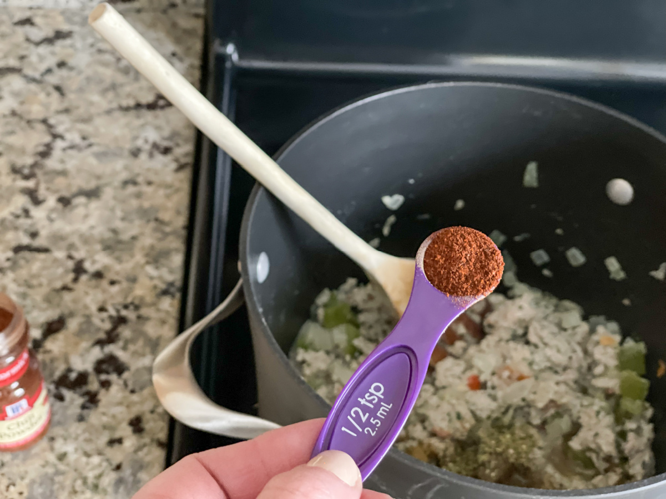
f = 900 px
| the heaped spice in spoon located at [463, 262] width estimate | 2 centimeters. |
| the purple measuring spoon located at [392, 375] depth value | 24 centimeters. |
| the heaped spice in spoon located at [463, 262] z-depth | 24 centimeters. |
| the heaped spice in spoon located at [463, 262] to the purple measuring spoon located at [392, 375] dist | 4 centimeters. |
